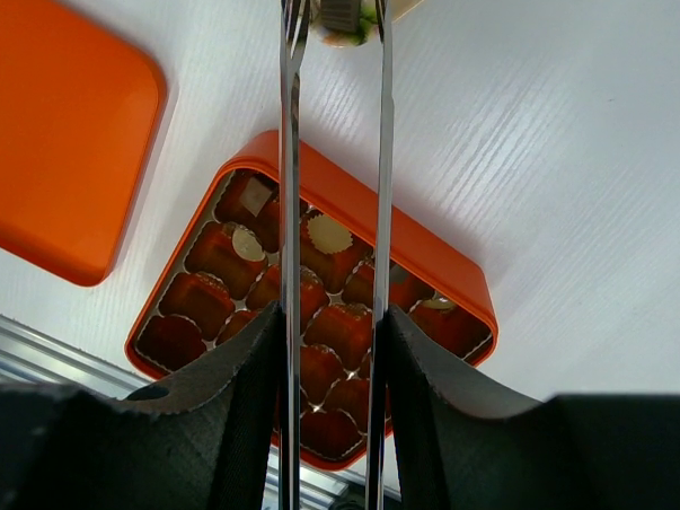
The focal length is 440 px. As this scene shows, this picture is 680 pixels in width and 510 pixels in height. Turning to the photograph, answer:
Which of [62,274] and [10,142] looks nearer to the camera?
[10,142]

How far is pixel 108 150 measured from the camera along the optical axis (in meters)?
0.285

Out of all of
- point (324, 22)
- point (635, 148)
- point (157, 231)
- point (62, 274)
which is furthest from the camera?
point (62, 274)

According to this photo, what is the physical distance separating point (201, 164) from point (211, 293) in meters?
0.091

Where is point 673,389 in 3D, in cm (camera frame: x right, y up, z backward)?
(24.6, -9.9, -32.1)

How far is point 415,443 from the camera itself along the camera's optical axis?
7.7 cm

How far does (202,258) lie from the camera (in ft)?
0.895

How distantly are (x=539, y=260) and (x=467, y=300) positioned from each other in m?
0.075

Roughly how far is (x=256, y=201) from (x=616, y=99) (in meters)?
0.200

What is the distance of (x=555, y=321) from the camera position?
30.5cm

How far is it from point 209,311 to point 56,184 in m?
0.138

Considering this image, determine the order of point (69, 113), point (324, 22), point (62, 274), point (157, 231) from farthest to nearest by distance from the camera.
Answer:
1. point (62, 274)
2. point (157, 231)
3. point (69, 113)
4. point (324, 22)

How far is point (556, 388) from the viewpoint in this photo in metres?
0.335

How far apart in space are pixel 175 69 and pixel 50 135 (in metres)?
0.104

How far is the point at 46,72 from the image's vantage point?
10.41 inches

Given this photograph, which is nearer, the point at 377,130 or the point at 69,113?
the point at 377,130

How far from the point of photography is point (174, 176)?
0.289 m

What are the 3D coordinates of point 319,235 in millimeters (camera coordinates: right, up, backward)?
(-12, 12, -271)

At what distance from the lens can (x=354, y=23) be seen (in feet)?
0.706

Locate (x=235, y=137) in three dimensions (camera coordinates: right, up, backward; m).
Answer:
(-0.064, 0.072, -0.270)

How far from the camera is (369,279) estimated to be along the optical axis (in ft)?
0.851

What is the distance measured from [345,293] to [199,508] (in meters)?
0.196

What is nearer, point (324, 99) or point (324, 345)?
point (324, 99)
